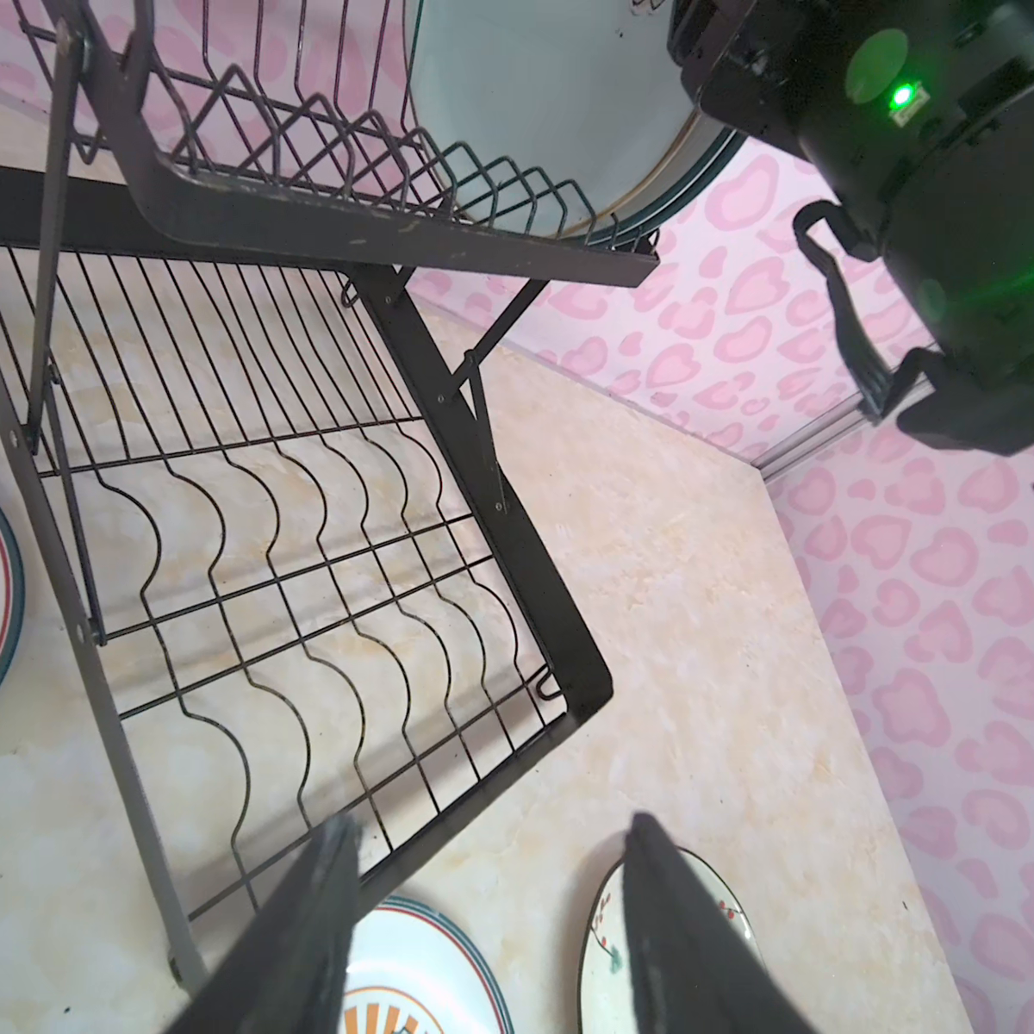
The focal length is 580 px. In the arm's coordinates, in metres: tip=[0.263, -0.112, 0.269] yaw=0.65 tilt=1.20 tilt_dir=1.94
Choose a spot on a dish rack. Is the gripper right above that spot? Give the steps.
Dish rack: pixel (333, 644)
Where the gripper would land: (165, 929)
Gap right in the image ≈ 0.051 m
Gap up in the image ≈ 0.142 m
Image right, in the arm's axes = (cos(yaw), sin(yaw)) = (cos(0.65), sin(0.65)) = (0.796, 0.605)
Image up, in the arm's axes = (-sin(yaw), cos(yaw)) = (-0.605, 0.796)
Move = gap right × image right + gap up × image up = 0.051 × (0.796, 0.605) + 0.142 × (-0.605, 0.796) = (-0.045, 0.144) m
Target = tip + move = (0.263, -0.112) + (-0.045, 0.144) = (0.218, 0.032) m
Length of the move = √((-0.045)² + 0.144²) = 0.151 m
Lined up (within 0.02 m)? 0.151 ≥ 0.02, so no
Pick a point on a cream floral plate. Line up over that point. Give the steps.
Cream floral plate: pixel (603, 985)
Where the gripper would land: (165, 929)
Gap right in the image ≈ 0.270 m
Gap up in the image ≈ -0.021 m
Image right, in the arm's axes = (cos(yaw), sin(yaw)) = (cos(0.65), sin(0.65)) = (0.796, 0.605)
Image up, in the arm's axes = (-sin(yaw), cos(yaw)) = (-0.605, 0.796)
Move = gap right × image right + gap up × image up = 0.270 × (0.796, 0.605) + (-0.021) × (-0.605, 0.796) = (0.228, 0.147) m
Target = tip + move = (0.263, -0.112) + (0.228, 0.147) = (0.491, 0.035) m
Length of the move = √(0.228² + 0.147²) = 0.271 m
Lined up before moving (within 0.02 m)? 0.271 ≥ 0.02, so no
